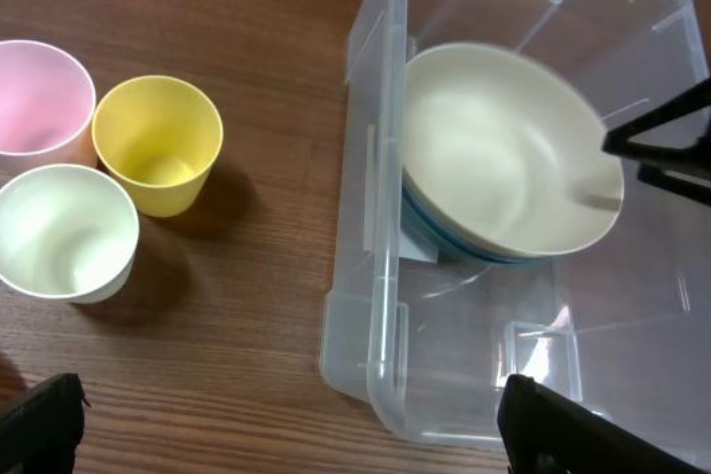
Would the yellow cup near (157,121) be right of centre in a horizontally flipped copy of this image?
Answer:
Yes.
If we cropped this photo down to only its right half, would the part of the white bowl near (512,176) still be in it?
Answer:
Yes.
If the yellow cup near (157,121) were moved farther out on its current side of the gripper, which way would it go in the image, right or left?
Answer:
Left.
